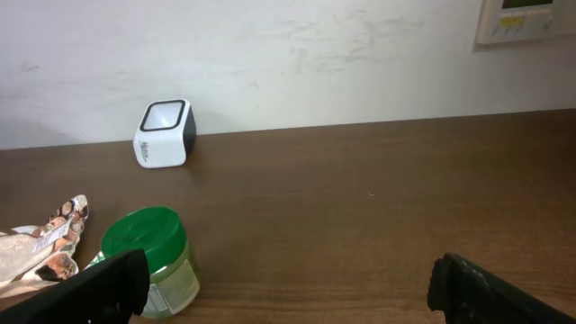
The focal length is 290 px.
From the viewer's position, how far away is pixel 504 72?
22.47 inches

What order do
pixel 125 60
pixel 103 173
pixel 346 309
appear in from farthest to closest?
1. pixel 125 60
2. pixel 103 173
3. pixel 346 309

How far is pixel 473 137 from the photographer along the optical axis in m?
0.525

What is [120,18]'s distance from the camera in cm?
53.9

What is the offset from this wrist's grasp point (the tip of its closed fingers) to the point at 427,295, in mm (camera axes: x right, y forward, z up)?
(130, 170, -88)

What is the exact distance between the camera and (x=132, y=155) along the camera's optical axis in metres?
0.591

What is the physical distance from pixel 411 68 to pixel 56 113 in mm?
760

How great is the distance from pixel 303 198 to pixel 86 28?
1.716 feet

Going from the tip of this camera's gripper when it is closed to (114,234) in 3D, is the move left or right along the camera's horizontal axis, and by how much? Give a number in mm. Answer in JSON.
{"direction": "left", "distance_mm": 148}

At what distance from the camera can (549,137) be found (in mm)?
500

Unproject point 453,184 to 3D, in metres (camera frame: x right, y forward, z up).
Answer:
(0.237, 0.410, -0.033)

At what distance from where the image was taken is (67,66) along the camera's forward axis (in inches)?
23.05

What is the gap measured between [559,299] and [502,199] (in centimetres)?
14.5

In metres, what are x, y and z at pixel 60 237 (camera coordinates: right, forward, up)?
(-0.273, 0.352, -0.093)

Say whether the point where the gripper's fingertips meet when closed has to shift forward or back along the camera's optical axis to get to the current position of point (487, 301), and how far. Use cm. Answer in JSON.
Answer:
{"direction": "back", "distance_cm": 2.2}

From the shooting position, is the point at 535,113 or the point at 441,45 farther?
the point at 535,113

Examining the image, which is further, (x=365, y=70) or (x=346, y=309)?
(x=365, y=70)

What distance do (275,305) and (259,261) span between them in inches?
2.26

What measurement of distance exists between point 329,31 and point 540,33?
1.278 feet

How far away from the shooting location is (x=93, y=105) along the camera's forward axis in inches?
24.62

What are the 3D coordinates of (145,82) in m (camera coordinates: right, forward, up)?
(-0.288, 0.597, 0.162)

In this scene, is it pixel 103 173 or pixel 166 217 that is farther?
pixel 103 173

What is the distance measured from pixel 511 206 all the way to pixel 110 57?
0.714 m

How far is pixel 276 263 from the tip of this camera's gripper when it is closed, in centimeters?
23.3

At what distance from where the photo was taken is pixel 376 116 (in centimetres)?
62.1

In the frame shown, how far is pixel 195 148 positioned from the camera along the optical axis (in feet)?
1.935

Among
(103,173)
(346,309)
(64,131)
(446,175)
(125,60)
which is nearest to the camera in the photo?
(346,309)
